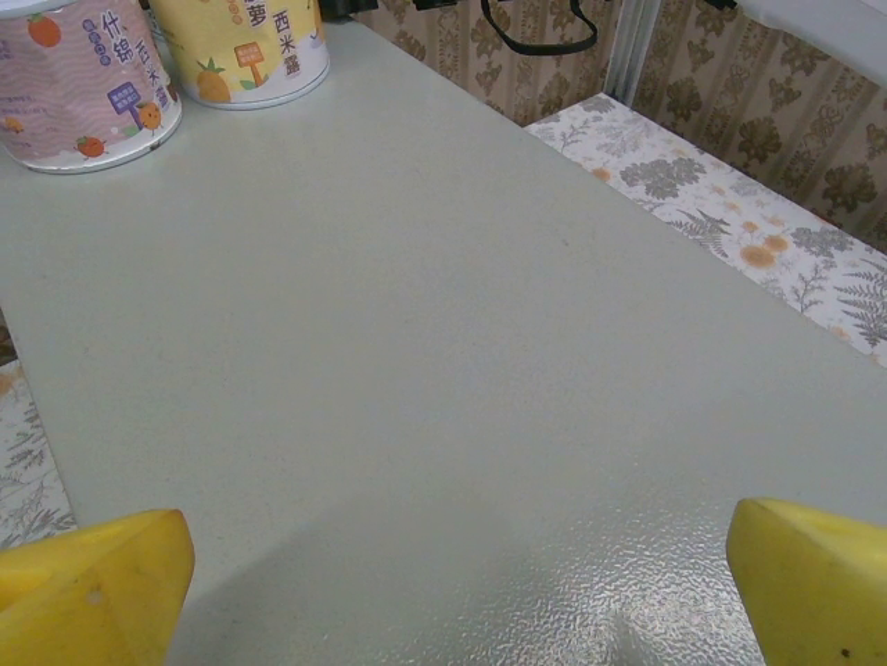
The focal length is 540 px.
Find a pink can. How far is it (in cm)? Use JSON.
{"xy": [83, 83], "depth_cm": 20.2}
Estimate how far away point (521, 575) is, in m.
0.13
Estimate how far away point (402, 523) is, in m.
0.14
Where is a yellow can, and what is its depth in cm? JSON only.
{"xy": [250, 49], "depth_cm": 23.3}
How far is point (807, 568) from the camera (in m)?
0.07
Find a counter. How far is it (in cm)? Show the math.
Location: (444, 319)
Opposite edges: (17, 345), (846, 345)
Size in the image = 846 - 17 = 829 px
Physical size ~ 26.3 cm
Depth = focal length * physical size / size in the image = 540 * 26.3 / 829 = 17.1 cm
